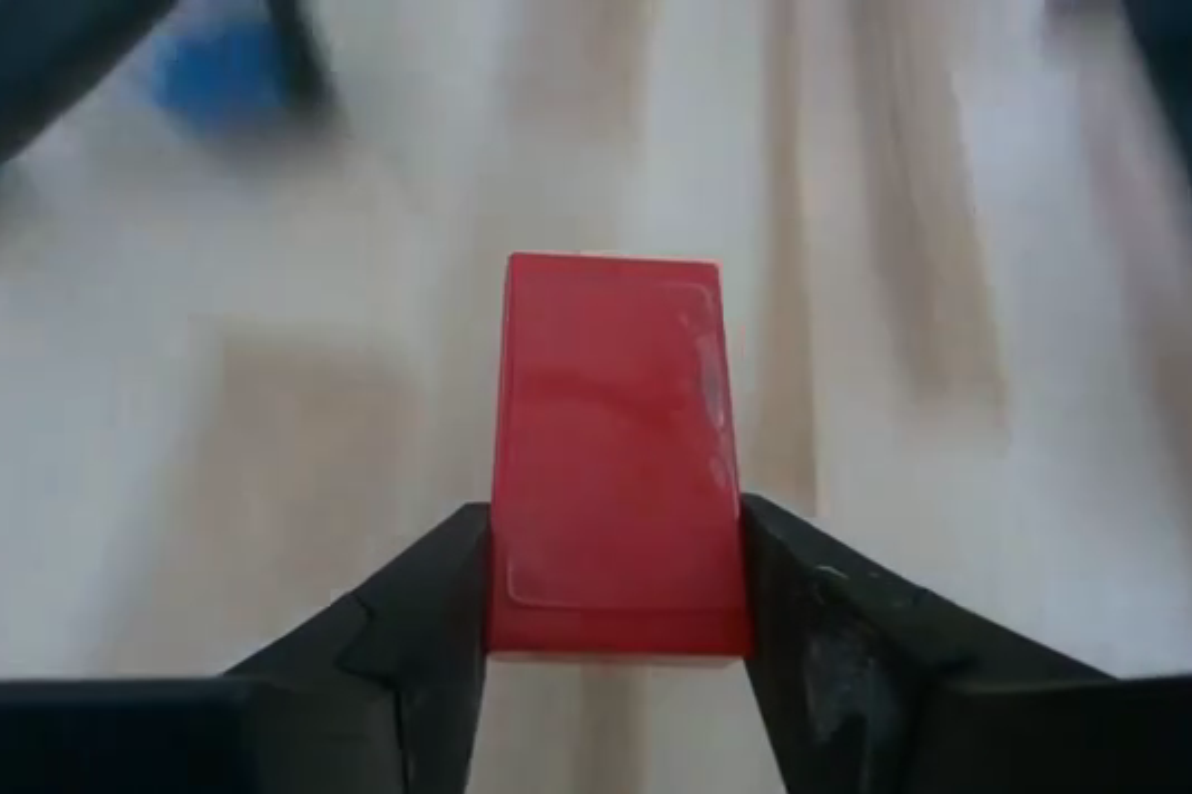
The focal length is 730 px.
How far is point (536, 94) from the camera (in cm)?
19.4
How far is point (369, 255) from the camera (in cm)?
16.9
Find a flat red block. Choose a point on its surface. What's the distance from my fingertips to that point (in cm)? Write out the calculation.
Where the fingertips would meet: at (616, 535), depth ≈ 11.0 cm
Flat red block: at (610, 447), depth ≈ 10.0 cm
Forward = object depth - fingertip depth = 10.0 - 11.0 = -1.0 cm
Right of the fingertips ≈ -0.2 cm
Down from the fingertips ≈ -1.4 cm
Distance = sqrt(forward^2 + right^2 + down^2) = sqrt((-1.0)^2 + (-0.2)^2 + (-1.4)^2) = 1.7 cm
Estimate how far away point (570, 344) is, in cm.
10.8
